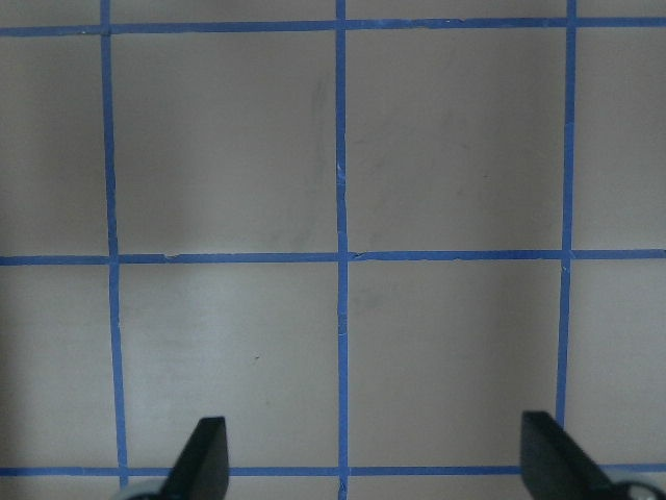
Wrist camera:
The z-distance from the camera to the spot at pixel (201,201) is 50.6 centimetres.
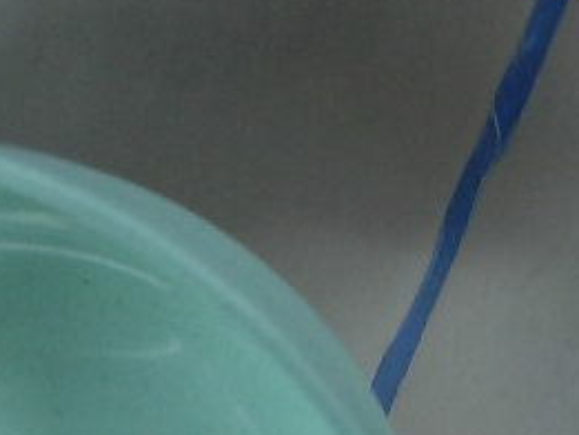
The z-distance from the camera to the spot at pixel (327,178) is 34.3 centimetres.
